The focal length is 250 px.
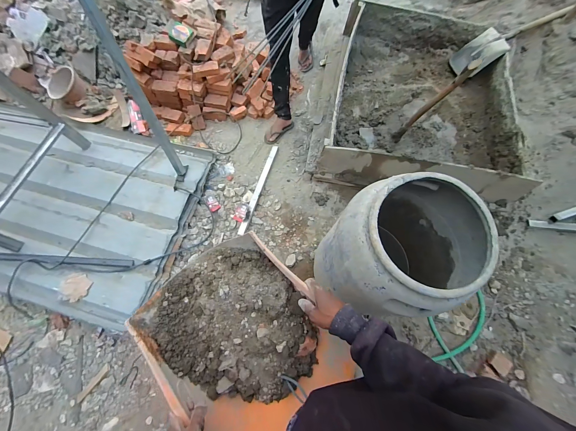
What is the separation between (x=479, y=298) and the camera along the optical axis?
1.272 meters

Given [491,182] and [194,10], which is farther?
[194,10]

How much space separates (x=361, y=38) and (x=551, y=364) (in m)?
2.263

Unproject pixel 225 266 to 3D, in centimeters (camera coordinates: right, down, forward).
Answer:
(-13.6, 11.0, 54.7)

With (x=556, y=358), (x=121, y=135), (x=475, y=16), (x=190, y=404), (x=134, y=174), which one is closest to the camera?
(x=190, y=404)

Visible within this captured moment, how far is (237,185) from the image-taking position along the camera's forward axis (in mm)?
1634

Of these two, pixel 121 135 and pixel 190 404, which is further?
pixel 121 135

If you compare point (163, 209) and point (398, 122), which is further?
point (398, 122)

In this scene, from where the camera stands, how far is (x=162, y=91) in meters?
1.724

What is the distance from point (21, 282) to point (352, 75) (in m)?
2.436

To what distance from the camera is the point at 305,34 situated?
172.0 centimetres

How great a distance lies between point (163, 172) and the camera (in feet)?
5.235

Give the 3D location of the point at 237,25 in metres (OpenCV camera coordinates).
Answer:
(-0.472, -1.777, 2.339)

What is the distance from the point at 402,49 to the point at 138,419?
9.222ft

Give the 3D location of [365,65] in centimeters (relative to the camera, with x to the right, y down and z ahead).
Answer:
(56.5, -110.2, 184.2)

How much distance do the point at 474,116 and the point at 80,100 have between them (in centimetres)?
283.1

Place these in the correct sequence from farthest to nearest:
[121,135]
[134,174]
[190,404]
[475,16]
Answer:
[475,16] → [121,135] → [134,174] → [190,404]

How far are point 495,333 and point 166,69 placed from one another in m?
2.452

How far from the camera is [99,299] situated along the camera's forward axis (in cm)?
130.2

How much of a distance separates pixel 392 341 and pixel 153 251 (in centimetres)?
134.5

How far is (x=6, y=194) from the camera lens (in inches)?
53.05

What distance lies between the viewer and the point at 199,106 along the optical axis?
171.9cm

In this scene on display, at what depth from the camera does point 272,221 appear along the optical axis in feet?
4.946
